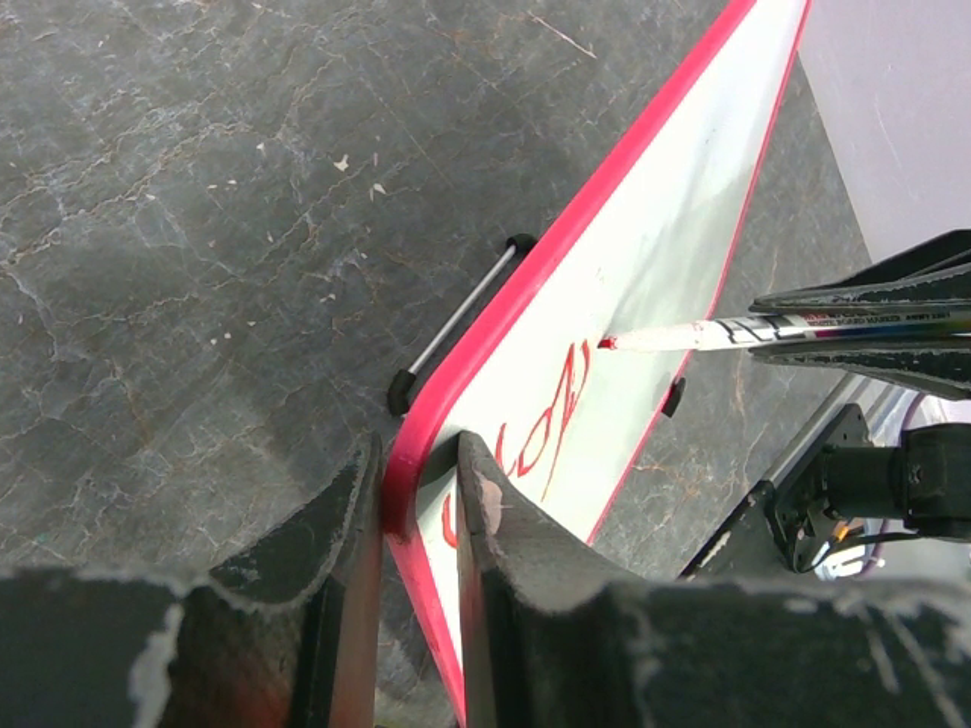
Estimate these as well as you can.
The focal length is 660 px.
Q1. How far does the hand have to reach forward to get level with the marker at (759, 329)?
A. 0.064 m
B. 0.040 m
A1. A

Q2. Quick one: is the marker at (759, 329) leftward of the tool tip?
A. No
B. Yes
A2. A

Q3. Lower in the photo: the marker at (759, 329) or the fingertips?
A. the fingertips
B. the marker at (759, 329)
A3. A

